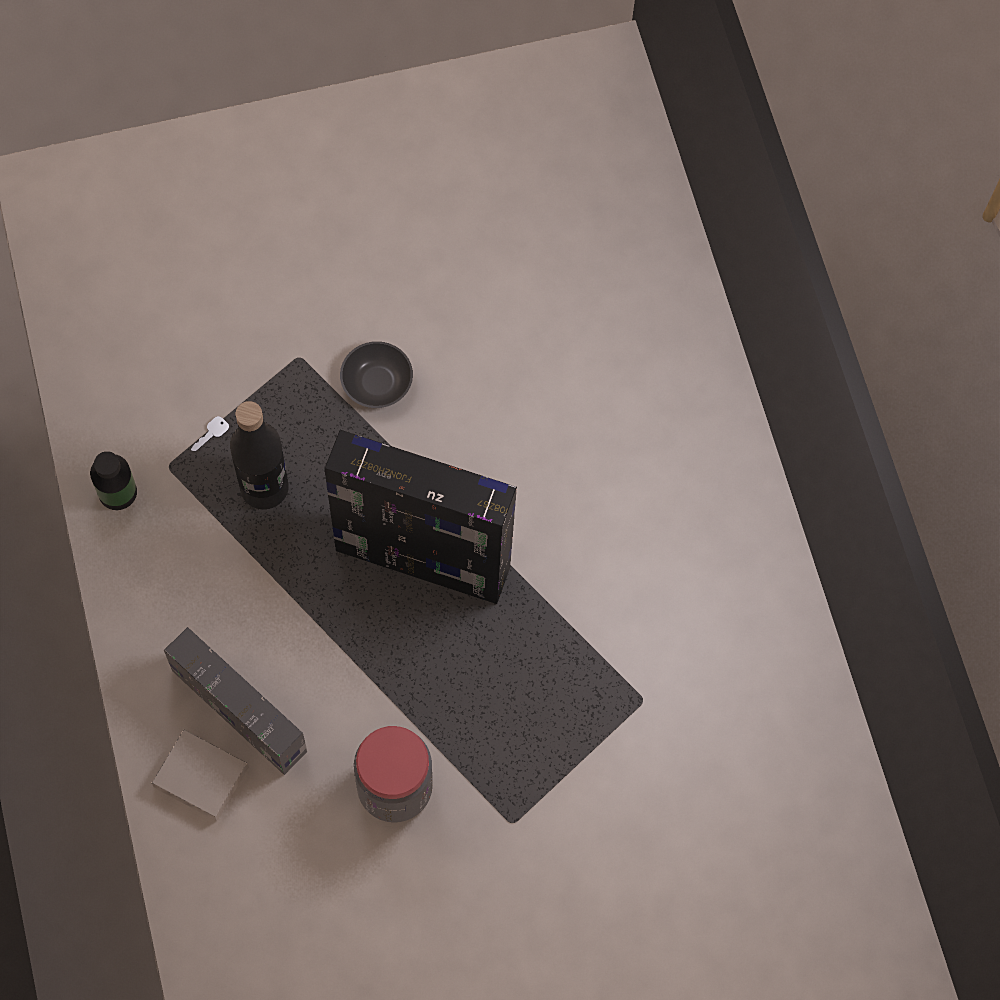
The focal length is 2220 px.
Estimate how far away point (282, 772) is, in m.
2.601
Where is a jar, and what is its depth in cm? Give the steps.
Location: (393, 774)
Edges: (355, 775), (431, 772)
Apparent size = √((431 − 355)² + (775 − 772)²) = 76 px
True size ≈ 8.5 cm
Depth = focal length × true size / apparent size = 2220 × 8.5 / 76 = 248.3 cm
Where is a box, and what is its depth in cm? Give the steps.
Location: (200, 775)
Edges: (167, 757), (233, 792)
Apparent size = √((233 − 167)² + (792 − 757)²) = 75 px
True size ≈ 8.9 cm
Depth = focal length × true size / apparent size = 2220 × 8.9 / 75 = 263.4 cm
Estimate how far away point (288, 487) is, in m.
2.733
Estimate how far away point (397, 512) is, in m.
2.503
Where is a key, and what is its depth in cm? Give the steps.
Location: (212, 431)
Edges: (191, 449), (225, 421)
Apparent size = √((225 − 191)² + (449 − 421)²) = 44 px
True size ≈ 5.5 cm
Depth = focal length × true size / apparent size = 2220 × 5.5 / 44 = 277.5 cm
